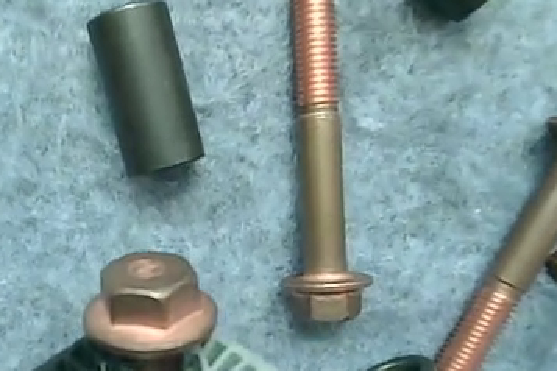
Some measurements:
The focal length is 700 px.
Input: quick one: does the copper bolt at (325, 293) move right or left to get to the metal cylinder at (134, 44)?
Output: left
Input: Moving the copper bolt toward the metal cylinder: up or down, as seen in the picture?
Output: up
